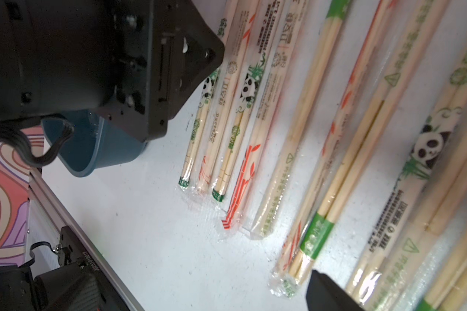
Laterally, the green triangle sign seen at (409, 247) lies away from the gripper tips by 10.6cm right.
